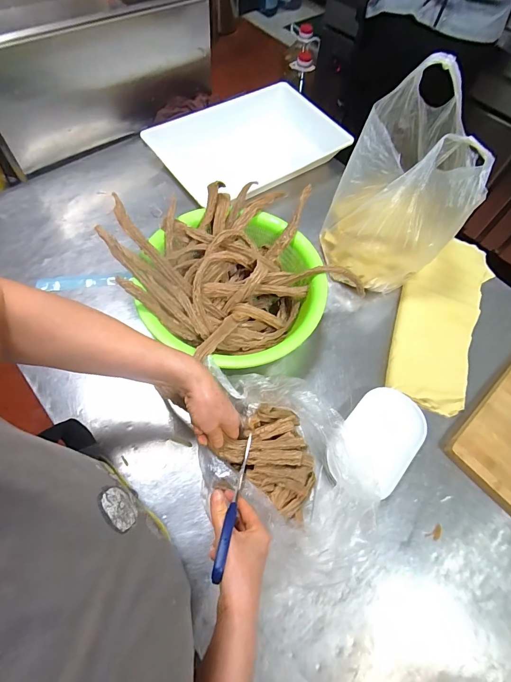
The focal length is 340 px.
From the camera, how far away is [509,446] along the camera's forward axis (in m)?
0.514

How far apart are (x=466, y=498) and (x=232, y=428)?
361 millimetres

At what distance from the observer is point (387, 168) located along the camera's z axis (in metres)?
0.583

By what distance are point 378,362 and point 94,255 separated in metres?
0.549

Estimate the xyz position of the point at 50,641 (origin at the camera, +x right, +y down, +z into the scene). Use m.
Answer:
(-0.089, 0.131, 0.148)

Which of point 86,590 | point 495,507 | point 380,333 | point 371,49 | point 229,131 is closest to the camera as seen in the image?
point 86,590

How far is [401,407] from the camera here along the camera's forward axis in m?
0.526

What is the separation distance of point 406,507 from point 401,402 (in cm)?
14.9

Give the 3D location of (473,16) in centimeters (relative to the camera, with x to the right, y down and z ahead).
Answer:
(61.0, -90.7, 95.0)

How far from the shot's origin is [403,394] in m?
0.540

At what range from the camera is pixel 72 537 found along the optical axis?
0.603 ft

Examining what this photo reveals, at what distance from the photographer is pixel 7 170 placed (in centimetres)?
105.4

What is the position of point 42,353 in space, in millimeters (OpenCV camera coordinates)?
(-200, 11, 320)

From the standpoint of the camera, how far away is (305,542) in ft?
1.357

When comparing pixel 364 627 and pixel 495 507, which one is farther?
pixel 495 507

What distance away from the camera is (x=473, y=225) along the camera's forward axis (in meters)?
1.507

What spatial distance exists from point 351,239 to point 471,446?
392mm

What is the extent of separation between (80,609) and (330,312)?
542 mm

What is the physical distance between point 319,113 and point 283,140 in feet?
0.360

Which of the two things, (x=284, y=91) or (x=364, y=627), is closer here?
(x=364, y=627)

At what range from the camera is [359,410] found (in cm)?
51.5

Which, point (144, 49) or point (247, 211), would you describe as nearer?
point (247, 211)

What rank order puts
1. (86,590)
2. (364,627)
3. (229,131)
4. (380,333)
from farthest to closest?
(229,131), (380,333), (364,627), (86,590)
